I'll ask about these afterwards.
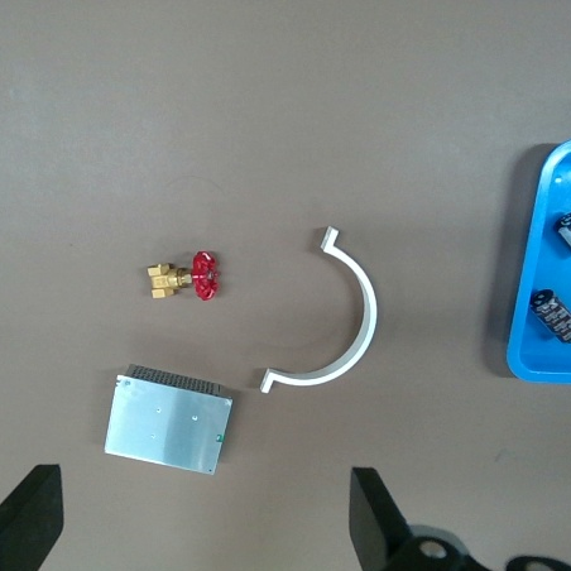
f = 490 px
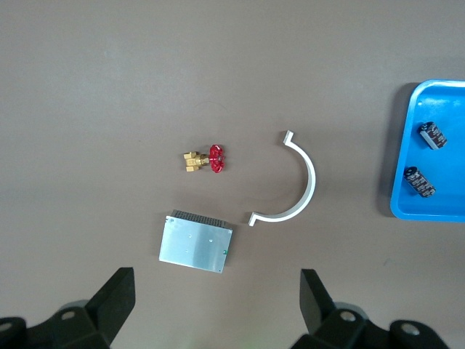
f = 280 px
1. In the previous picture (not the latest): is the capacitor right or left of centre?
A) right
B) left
A
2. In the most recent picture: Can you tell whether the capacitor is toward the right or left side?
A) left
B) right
B
